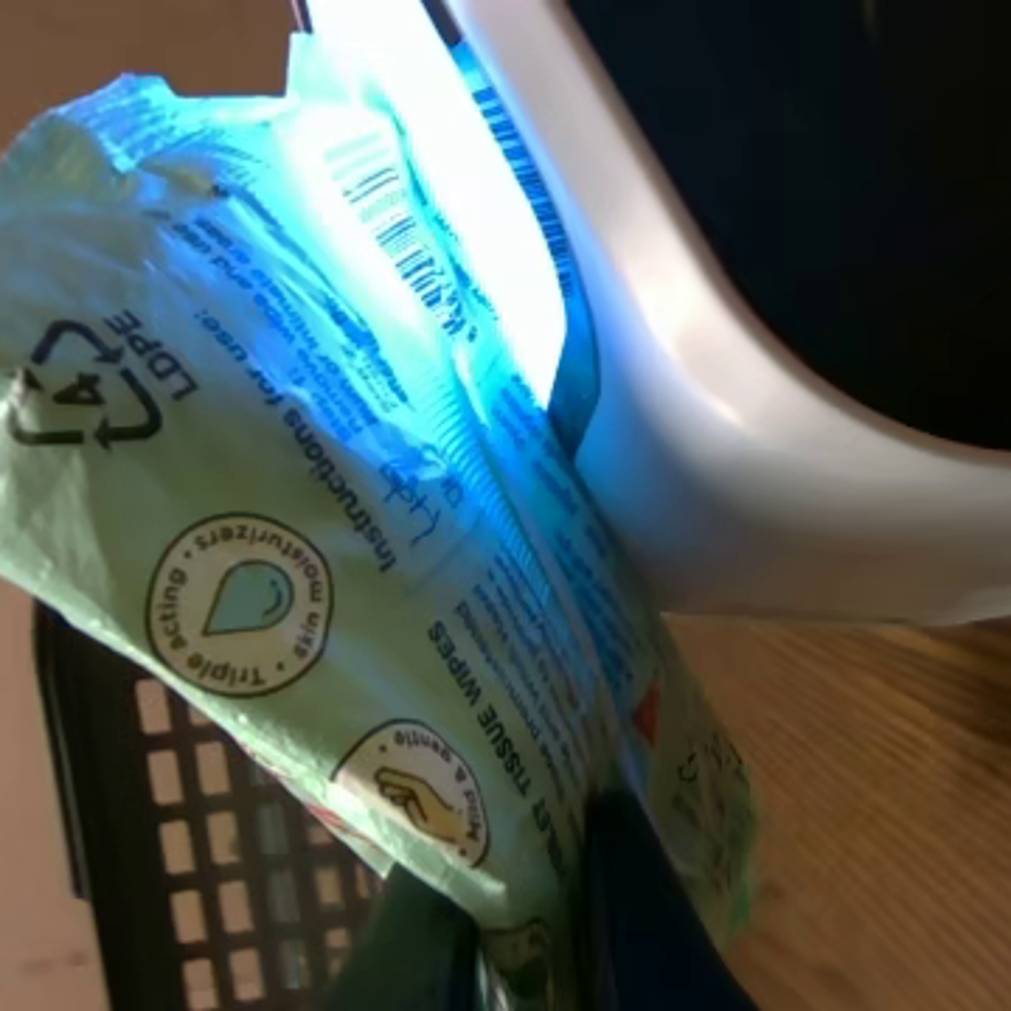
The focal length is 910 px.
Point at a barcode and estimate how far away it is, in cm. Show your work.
Position in the image: (366, 167)
Opposite edges: (357, 142), (435, 319)
Apparent span = √((435 - 357)² + (319 - 142)²) = 193 px
Actual span ≈ 2.0 cm
Depth = focal length · actual span / apparent span = 910 · 2.0 / 193 = 9.4 cm
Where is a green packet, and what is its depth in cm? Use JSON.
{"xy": [124, 360], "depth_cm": 7.0}
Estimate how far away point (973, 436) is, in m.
0.062
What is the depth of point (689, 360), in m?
0.065
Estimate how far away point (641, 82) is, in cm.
6.2
